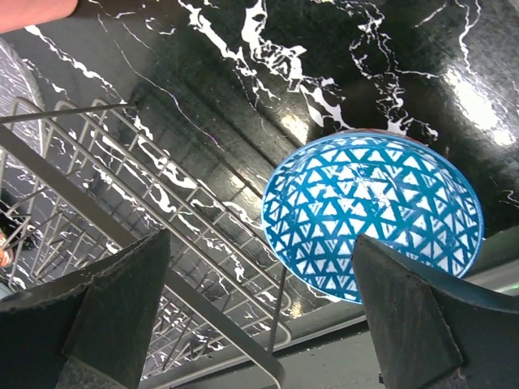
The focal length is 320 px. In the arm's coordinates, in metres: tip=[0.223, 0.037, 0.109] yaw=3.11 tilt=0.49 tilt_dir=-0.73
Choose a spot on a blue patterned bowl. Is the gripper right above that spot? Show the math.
Blue patterned bowl: at (383, 186)
Spot straight below the gripper: (302, 171)
Offset right in the image ≈ 0.050 m
Offset up in the image ≈ -0.006 m
Image right, in the arm's axes = (cos(yaw), sin(yaw)) = (cos(3.11), sin(3.11)) = (-1.000, 0.032)
Image up, in the arm's axes = (-sin(yaw), cos(yaw)) = (-0.032, -1.000)
Move = offset right × image right + offset up × image up = 0.050 × (-1.000, 0.032) + (-0.006) × (-0.032, -1.000) = (-0.050, 0.008) m
New position = tip + move = (0.223, 0.037) + (-0.050, 0.008) = (0.173, 0.045) m
Length of the move = √((-0.050)² + 0.008²) = 0.051 m
Lined up (within 0.02 m)? 0.051 ≥ 0.02, so no
